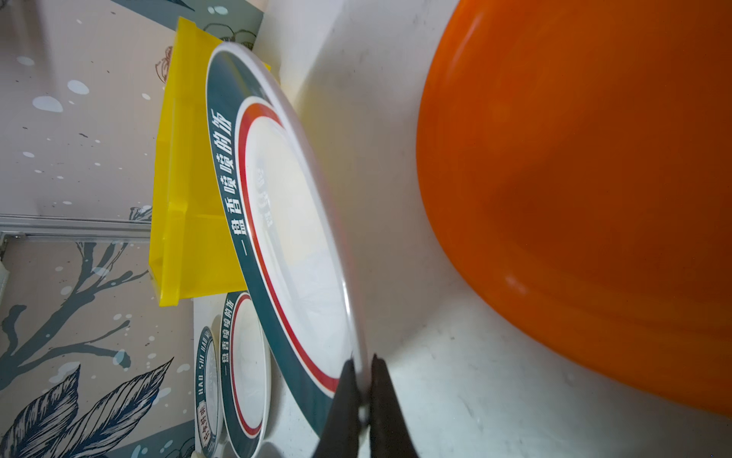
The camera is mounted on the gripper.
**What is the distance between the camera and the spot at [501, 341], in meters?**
0.105 meters

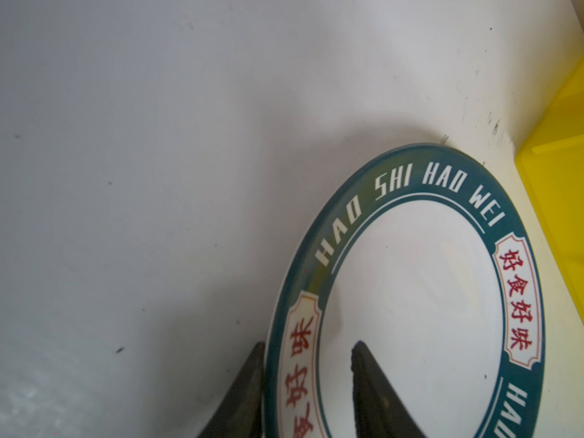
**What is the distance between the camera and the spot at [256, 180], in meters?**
0.099 meters

